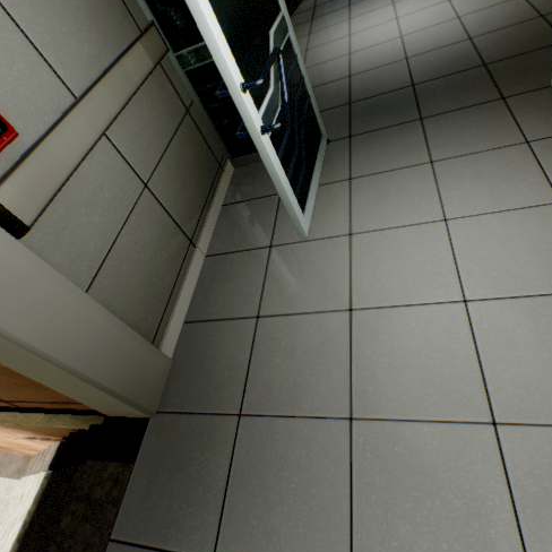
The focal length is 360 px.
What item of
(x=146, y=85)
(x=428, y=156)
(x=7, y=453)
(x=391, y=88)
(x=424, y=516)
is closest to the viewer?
(x=424, y=516)

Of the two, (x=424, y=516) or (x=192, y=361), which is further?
(x=192, y=361)

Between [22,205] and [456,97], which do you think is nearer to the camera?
[22,205]

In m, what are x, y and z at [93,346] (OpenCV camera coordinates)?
(-0.77, 0.29, 1.55)

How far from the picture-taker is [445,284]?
170 cm

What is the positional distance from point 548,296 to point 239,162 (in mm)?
2256

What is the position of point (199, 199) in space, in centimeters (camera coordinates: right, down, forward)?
(-54, -54, 248)

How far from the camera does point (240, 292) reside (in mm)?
2135

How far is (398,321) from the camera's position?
168 cm

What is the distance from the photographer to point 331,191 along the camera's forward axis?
2.36 metres

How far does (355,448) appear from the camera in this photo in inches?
57.1

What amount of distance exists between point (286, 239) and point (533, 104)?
68.0 inches

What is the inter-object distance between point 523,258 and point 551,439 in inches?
29.4

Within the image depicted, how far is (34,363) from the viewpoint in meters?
1.42

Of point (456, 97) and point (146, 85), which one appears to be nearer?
point (146, 85)

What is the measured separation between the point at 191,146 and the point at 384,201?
1.36 meters

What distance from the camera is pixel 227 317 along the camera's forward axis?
6.75ft

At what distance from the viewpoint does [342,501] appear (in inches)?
54.0

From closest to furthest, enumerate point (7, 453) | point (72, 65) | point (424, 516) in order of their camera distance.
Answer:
1. point (424, 516)
2. point (72, 65)
3. point (7, 453)

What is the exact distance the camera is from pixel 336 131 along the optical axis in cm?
276

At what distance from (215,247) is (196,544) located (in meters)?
1.57

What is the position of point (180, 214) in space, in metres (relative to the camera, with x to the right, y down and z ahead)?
(-0.61, -0.40, 2.26)

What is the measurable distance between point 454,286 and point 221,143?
201cm
